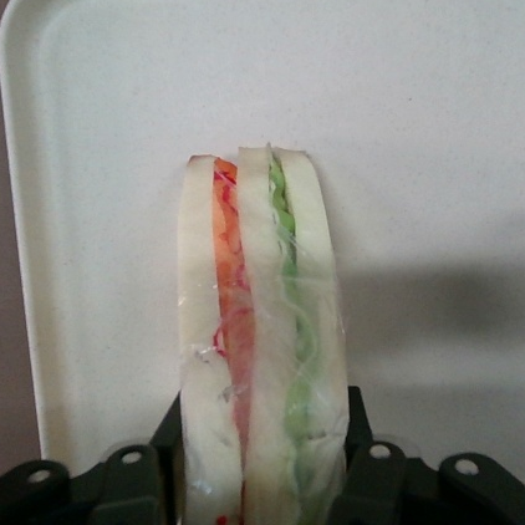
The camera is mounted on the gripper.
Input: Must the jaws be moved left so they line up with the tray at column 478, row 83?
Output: No
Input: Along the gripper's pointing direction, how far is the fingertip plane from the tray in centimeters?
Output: Approximately 3.8cm
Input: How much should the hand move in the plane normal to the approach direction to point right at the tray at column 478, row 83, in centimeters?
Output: 8.0cm right, then 10.5cm up
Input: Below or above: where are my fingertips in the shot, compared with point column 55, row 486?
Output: Above
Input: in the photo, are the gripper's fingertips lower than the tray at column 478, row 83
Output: Yes
